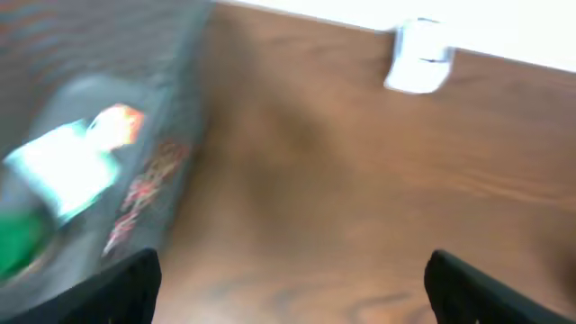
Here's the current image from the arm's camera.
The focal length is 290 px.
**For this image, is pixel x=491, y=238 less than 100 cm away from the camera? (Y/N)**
Y

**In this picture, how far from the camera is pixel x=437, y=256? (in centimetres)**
The camera is 8.9 cm from pixel x=437, y=256.

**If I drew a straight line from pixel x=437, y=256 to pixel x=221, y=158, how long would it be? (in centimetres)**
About 42.4 cm apart.

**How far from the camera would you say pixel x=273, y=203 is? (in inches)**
Depth: 18.3 in.

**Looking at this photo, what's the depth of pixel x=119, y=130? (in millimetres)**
About 439 mm from the camera.

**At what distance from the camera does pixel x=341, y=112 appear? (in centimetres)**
55.2 cm, roughly.

